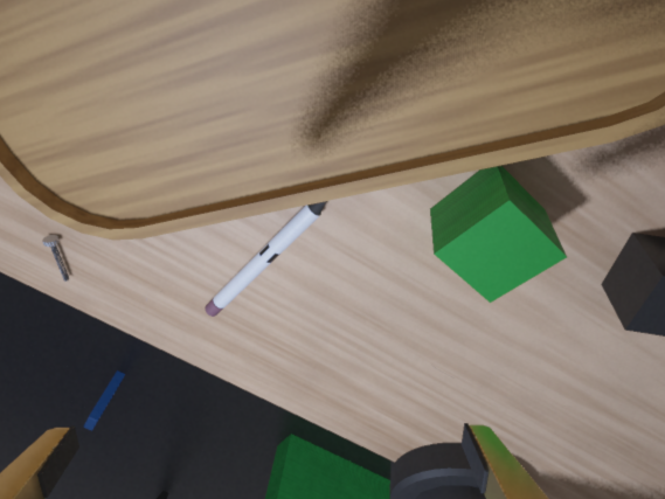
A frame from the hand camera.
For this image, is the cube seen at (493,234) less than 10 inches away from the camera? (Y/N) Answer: Y
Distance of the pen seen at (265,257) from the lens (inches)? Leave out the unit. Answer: 8.3
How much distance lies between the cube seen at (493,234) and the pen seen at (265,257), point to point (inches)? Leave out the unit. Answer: 3.9
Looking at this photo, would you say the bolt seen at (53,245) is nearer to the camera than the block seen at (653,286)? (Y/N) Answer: N
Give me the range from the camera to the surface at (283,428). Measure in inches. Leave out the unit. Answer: 78.6
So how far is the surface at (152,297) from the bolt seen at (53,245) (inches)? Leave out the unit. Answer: 2.1
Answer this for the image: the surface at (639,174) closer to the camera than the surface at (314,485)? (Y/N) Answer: Y
